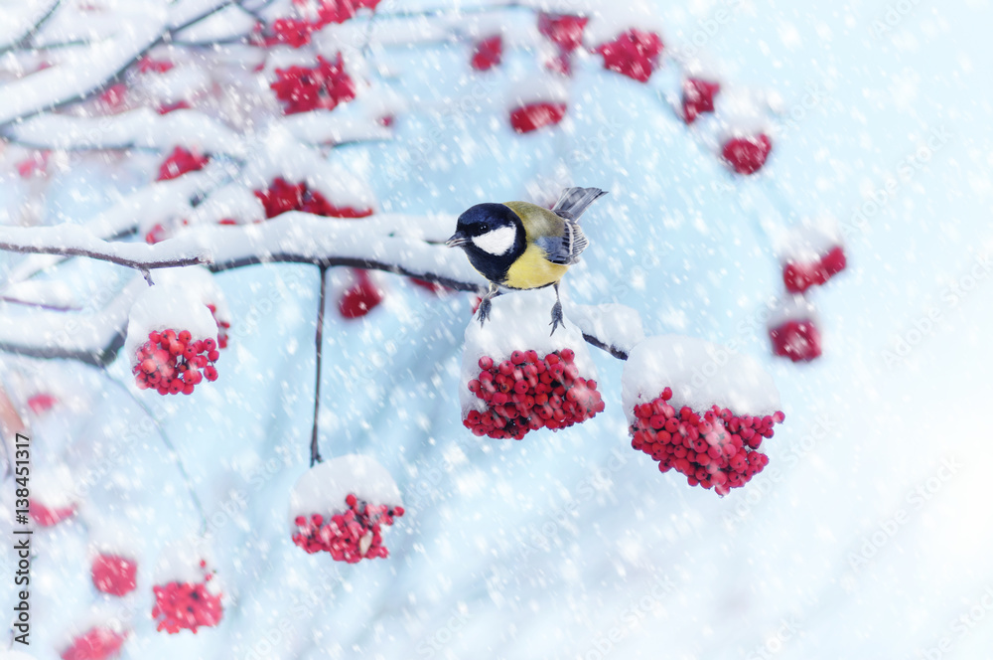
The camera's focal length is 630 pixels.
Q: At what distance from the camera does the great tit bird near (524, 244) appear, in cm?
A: Close to 44.2cm.
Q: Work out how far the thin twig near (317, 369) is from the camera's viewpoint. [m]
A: I'd say 0.377m.
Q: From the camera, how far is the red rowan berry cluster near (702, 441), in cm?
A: Around 33.2cm.
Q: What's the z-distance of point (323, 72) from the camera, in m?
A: The camera is 0.518m from point (323, 72).
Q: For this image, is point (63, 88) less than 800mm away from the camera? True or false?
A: true
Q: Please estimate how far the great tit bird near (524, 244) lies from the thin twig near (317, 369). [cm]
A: I'd say 16.6cm.
